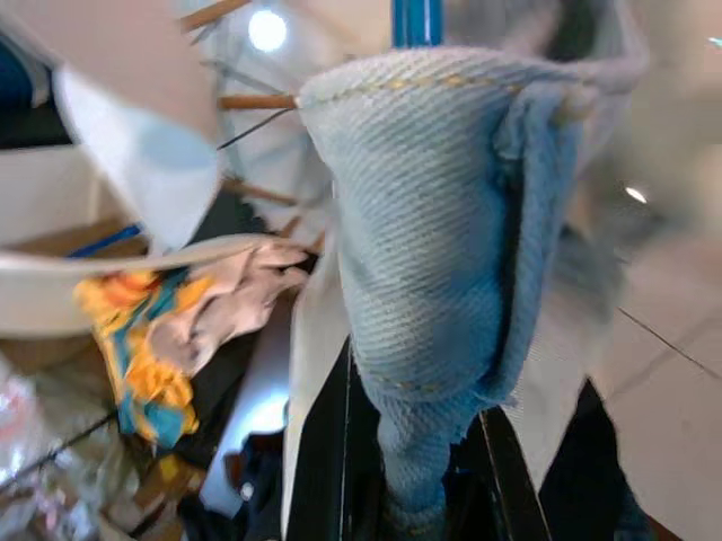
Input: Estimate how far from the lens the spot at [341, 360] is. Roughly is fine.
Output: Somewhere near 8 centimeters.
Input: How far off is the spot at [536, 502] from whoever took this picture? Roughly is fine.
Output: I'd estimate 6 centimeters.
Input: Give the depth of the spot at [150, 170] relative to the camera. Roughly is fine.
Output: Looks like 80 centimeters.
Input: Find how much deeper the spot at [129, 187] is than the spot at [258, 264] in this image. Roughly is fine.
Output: Approximately 25 centimeters.
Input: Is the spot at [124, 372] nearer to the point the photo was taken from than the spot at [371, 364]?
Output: no
